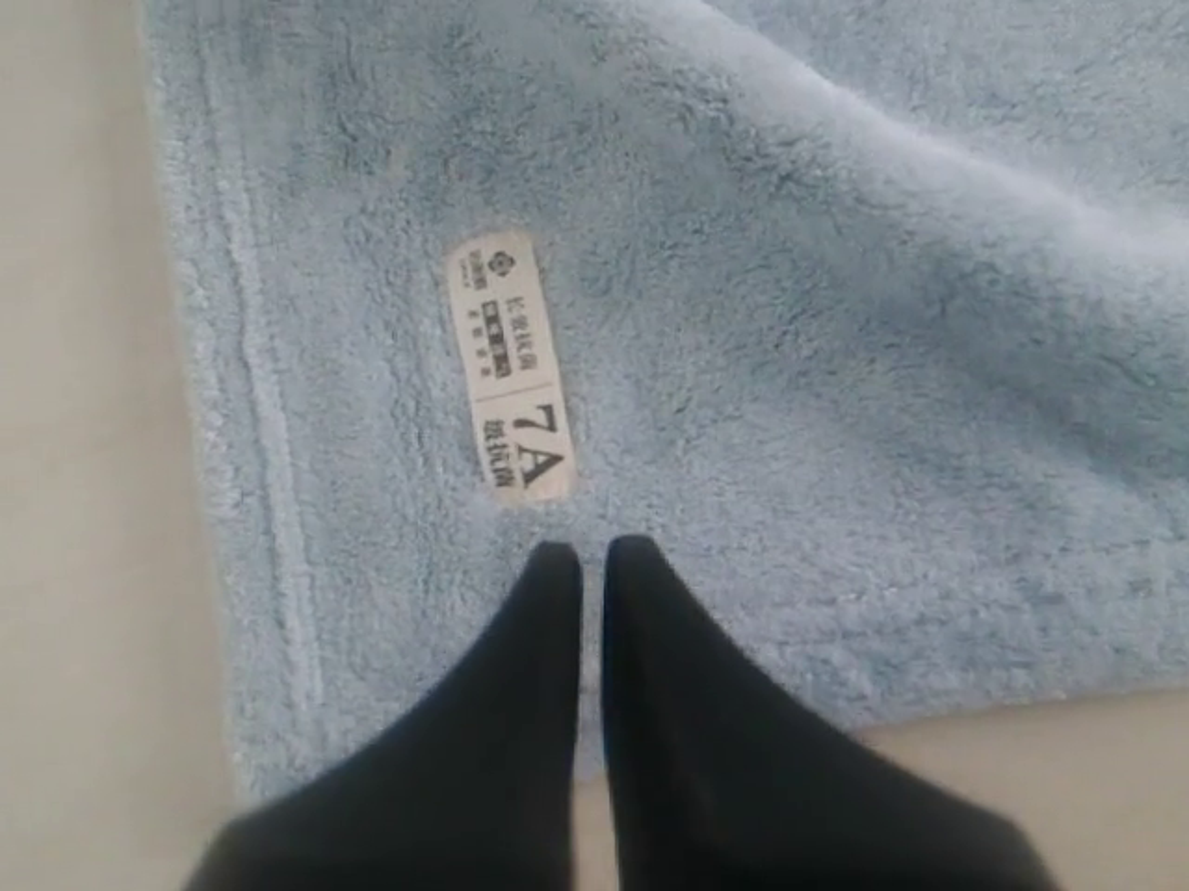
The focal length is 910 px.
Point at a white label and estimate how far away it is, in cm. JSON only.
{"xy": [493, 277], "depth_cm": 19.8}
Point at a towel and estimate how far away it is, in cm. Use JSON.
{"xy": [857, 264], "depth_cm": 18.2}
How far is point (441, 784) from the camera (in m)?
0.062
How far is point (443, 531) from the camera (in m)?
0.194
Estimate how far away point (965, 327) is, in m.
0.176
